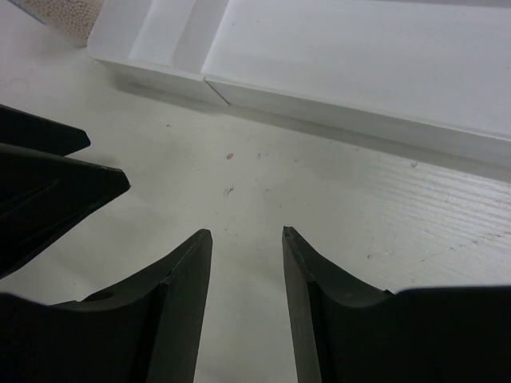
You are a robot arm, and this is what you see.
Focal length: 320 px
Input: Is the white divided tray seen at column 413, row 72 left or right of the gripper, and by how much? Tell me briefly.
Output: I'd say 108 mm right.
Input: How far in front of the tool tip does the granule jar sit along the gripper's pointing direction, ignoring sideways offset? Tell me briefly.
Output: 251 mm forward.
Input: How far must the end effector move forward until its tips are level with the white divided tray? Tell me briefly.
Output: Still 109 mm.
